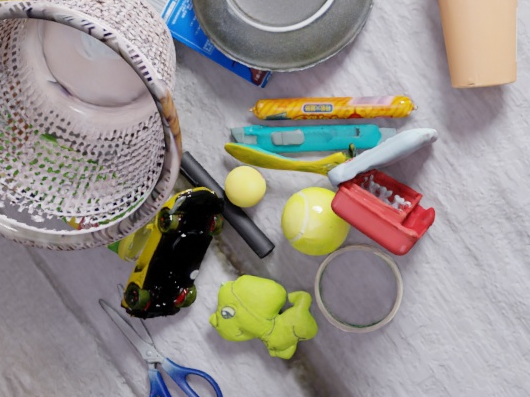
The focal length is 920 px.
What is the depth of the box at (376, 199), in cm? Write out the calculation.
Edge pixels: (401, 130), (401, 255)
Real size parallel to the image plane ≈ 10.7 cm
Apparent size = 255 - 130 = 125 px
Distance from the camera = focal length · real size / apparent size = 920 · 10.7 / 125 = 78.8 cm
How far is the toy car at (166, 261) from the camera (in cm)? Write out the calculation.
Edge pixels: (200, 186), (147, 318)
Real size parallel to the image plane ≈ 13.9 cm
Apparent size = √((200 - 147)² + (318 - 186)²) = 142 px
Distance from the camera = focal length · real size / apparent size = 920 · 13.9 / 142 = 90.1 cm
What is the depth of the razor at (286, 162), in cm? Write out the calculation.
Edge pixels: (224, 148), (349, 158)
Real size parallel to the image plane ≈ 12.1 cm
Apparent size = √((349 - 224)² + (158 - 148)²) = 125 px
Distance from the camera = focal length · real size / apparent size = 920 · 12.1 / 125 = 89.1 cm
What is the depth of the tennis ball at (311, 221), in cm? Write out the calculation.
Edge pixels: (315, 186), (315, 256)
Real size parallel to the image plane ≈ 6.6 cm
Apparent size = 256 - 186 = 70 px
Distance from the camera = focal length · real size / apparent size = 920 · 6.6 / 70 = 86.7 cm
